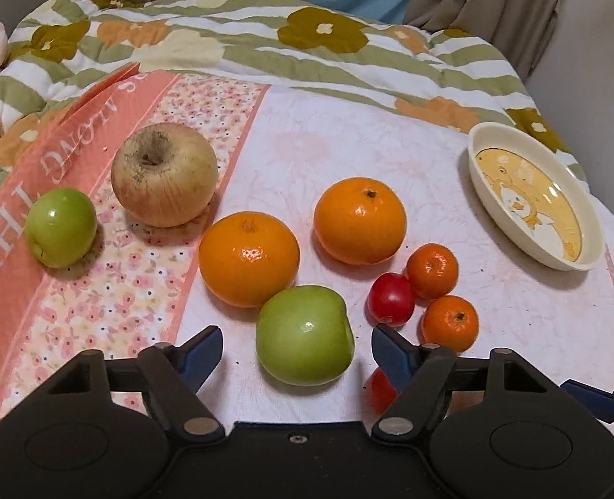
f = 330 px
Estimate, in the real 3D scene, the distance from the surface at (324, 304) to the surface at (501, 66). 115.9 cm.
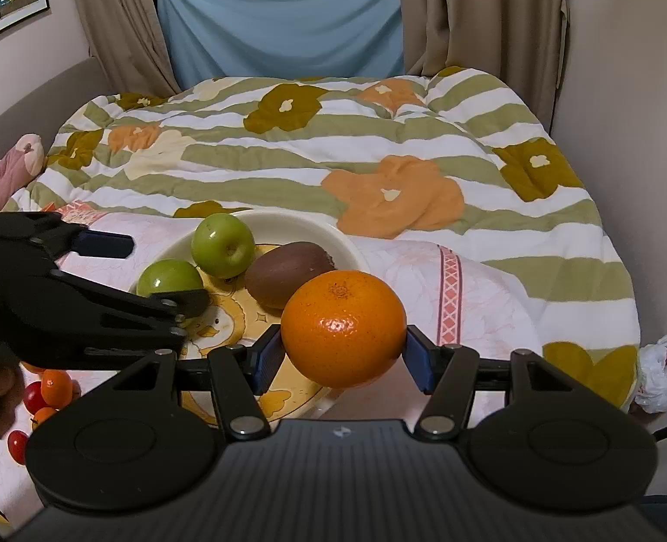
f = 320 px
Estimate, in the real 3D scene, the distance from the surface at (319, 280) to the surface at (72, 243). 16.5 cm.
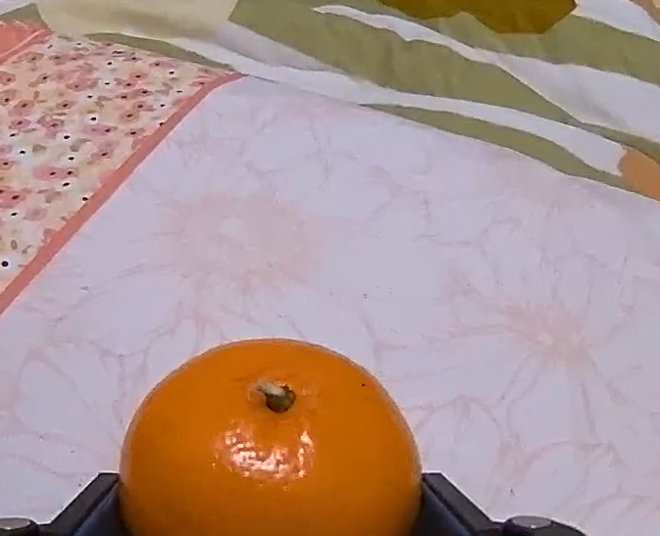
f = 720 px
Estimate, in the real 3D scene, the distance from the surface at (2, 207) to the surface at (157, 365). 9.6 cm.
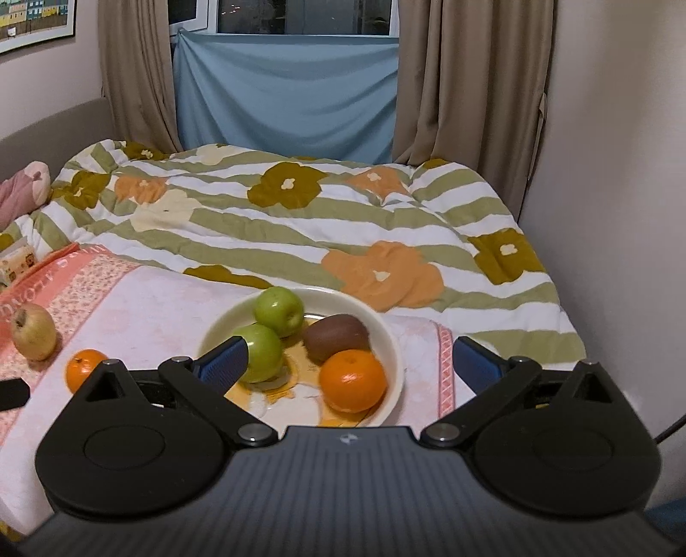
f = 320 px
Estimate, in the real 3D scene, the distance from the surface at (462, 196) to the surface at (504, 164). 45.9 cm.
